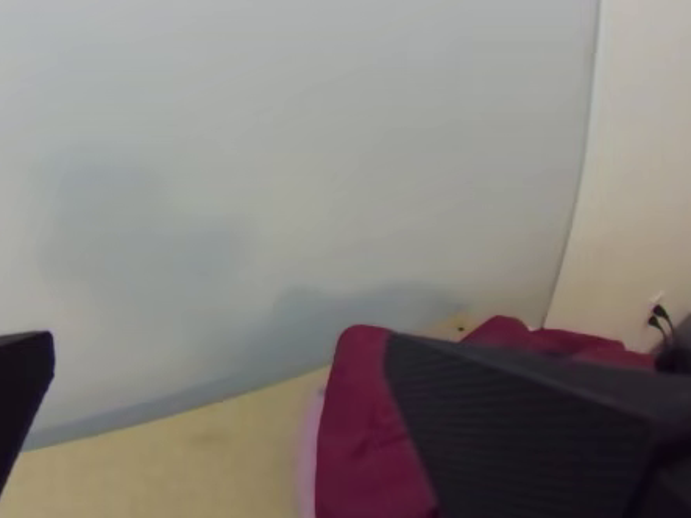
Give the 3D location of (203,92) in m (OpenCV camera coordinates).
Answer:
(-0.111, -0.133, 0.403)

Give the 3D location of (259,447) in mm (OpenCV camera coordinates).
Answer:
(-73, 175, 473)

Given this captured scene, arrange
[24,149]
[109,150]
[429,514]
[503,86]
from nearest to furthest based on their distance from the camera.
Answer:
1. [429,514]
2. [24,149]
3. [109,150]
4. [503,86]

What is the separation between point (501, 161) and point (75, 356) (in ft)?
1.721

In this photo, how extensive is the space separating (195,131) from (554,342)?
1.064ft

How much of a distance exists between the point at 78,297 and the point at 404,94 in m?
0.364

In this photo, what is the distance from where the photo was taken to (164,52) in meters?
0.368

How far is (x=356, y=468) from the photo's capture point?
0.303m

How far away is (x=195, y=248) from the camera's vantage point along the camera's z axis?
47.8 centimetres

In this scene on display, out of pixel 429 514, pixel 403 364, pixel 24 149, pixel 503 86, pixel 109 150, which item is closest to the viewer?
pixel 403 364

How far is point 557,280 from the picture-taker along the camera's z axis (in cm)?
86.1

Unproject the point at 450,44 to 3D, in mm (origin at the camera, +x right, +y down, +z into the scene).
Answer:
(113, -210, 503)

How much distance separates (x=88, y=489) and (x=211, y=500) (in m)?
0.117

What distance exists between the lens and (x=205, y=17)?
1.217 feet

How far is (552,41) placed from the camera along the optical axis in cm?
57.5

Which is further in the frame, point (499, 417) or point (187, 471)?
point (187, 471)

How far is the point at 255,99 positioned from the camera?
43.0 cm

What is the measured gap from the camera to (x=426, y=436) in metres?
0.098

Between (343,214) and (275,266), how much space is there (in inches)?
3.42

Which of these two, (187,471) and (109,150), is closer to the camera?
(109,150)

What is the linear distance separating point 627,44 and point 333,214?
0.507m

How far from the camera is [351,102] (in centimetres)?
48.0

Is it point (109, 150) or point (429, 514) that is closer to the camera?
point (429, 514)
